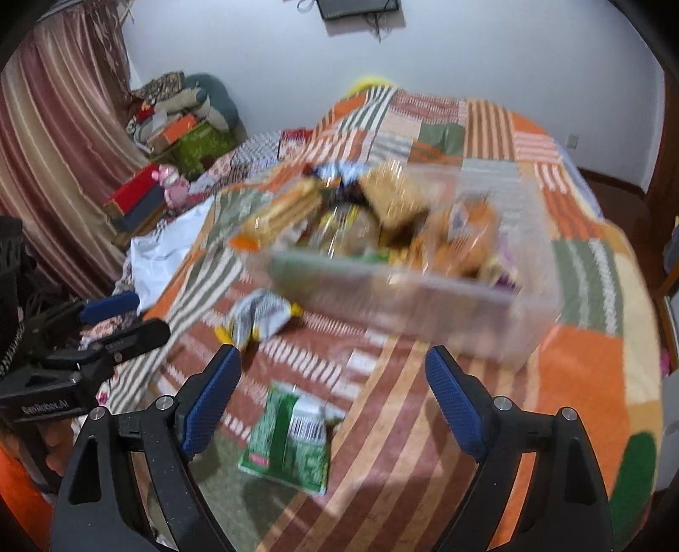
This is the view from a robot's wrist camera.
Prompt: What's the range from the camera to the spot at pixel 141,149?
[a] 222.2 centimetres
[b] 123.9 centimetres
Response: [b] 123.9 centimetres

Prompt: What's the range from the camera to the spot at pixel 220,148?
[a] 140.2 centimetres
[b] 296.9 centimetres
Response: [a] 140.2 centimetres

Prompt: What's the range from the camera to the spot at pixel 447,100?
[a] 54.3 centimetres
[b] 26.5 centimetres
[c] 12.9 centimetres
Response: [a] 54.3 centimetres

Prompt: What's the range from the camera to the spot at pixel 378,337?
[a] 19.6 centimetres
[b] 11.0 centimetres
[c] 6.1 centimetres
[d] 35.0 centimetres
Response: [a] 19.6 centimetres

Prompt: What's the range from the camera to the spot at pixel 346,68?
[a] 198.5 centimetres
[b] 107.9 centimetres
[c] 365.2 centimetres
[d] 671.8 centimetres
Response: [b] 107.9 centimetres

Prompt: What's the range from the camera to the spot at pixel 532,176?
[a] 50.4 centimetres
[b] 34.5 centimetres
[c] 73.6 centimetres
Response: [b] 34.5 centimetres

